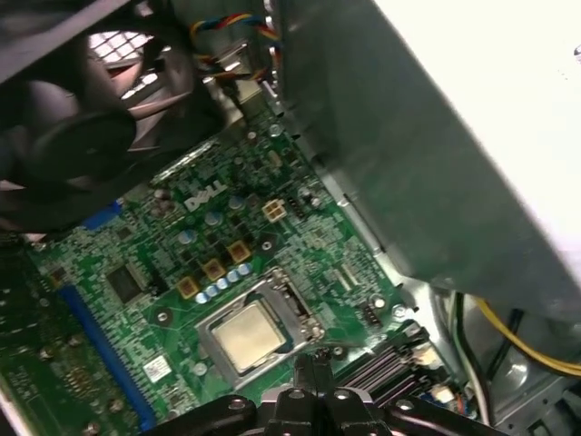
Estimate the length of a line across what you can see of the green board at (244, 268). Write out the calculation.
True size: about 15.9 cm
Opposite edges: (119, 354), (338, 205)
Size in pixels = sqrt((338 - 119)^2 + (354 - 205)^2) = 265 px
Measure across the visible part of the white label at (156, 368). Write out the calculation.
True size: about 1.4 cm
Opposite edges: (147, 375), (167, 362)
Size in pixels = sqrt((167 - 147)^2 + (375 - 362)^2) = 24 px
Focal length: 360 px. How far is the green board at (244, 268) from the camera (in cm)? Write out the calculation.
Depth = focal length * true size / size in pixels = 360 * 15.9 / 265 = 21.6 cm
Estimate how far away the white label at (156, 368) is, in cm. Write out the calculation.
Depth = focal length * true size / size in pixels = 360 * 1.4 / 24 = 21.0 cm
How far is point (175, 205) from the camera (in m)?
0.22
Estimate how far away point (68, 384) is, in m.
0.17
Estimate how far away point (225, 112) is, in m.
0.19
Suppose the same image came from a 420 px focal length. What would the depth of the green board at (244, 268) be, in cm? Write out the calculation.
Depth = focal length * true size / size in pixels = 420 * 15.9 / 265 = 25.2 cm
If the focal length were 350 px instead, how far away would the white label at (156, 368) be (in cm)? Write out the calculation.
Depth = focal length * true size / size in pixels = 350 * 1.4 / 24 = 20.4 cm
